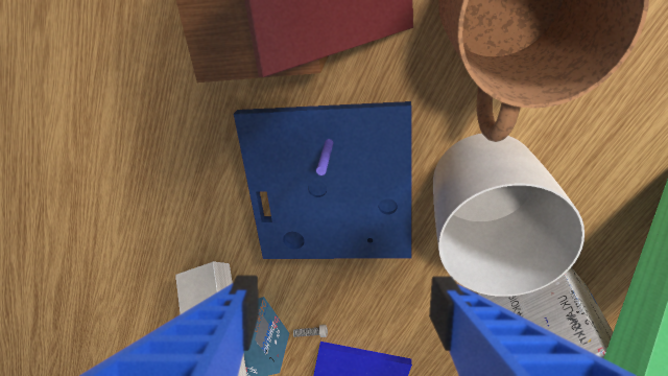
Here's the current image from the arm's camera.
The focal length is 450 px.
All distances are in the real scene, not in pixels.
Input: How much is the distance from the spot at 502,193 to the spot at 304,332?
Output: ~23.4 cm.
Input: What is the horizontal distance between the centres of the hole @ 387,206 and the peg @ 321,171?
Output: ~7.2 cm.
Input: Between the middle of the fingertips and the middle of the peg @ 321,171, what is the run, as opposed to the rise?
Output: ~3.2 cm.
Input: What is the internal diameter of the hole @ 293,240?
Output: ~1.9 cm.
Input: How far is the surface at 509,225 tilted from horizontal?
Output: ~86 degrees.
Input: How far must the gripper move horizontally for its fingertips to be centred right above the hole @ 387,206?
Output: ~7.5 cm.
